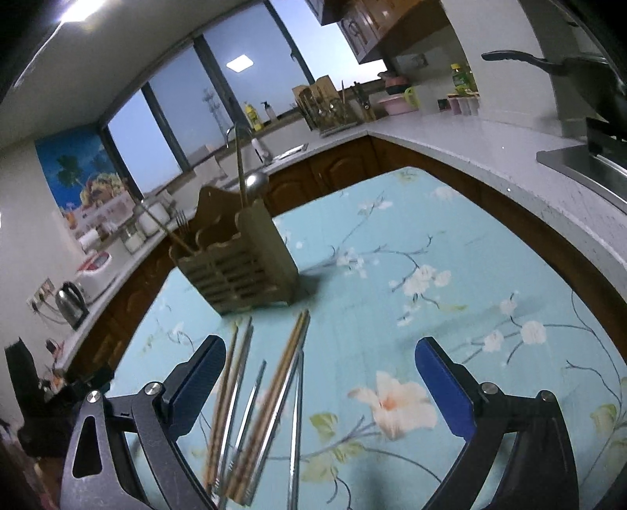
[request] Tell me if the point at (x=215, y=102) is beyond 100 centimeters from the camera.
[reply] yes
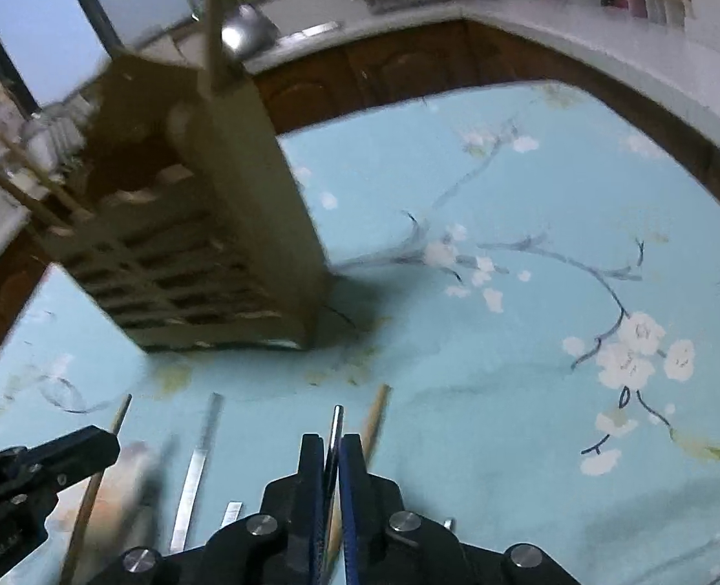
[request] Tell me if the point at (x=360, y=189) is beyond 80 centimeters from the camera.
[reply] no
